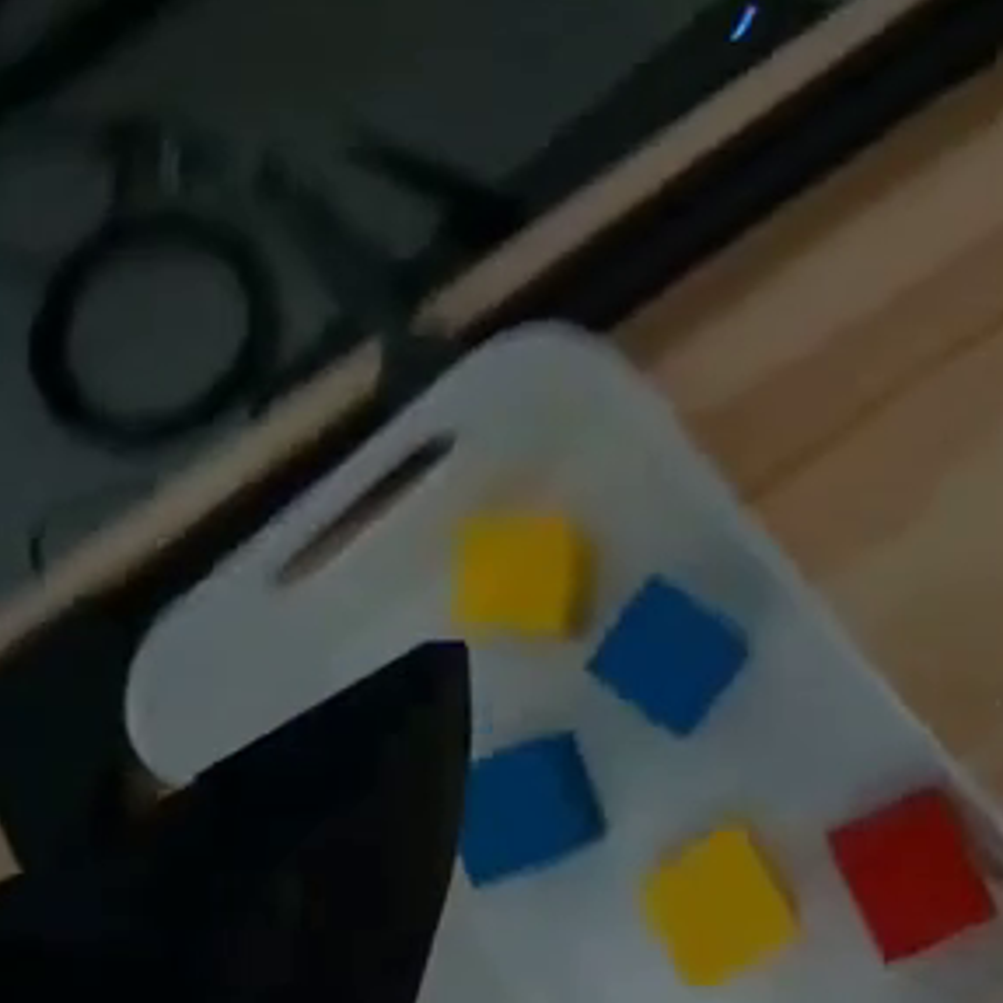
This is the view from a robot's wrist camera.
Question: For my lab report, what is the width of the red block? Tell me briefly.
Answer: To fit around the red block, the fingers should spread 29 mm.

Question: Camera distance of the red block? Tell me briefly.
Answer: In camera coordinates, the red block has a depth of 274 mm.

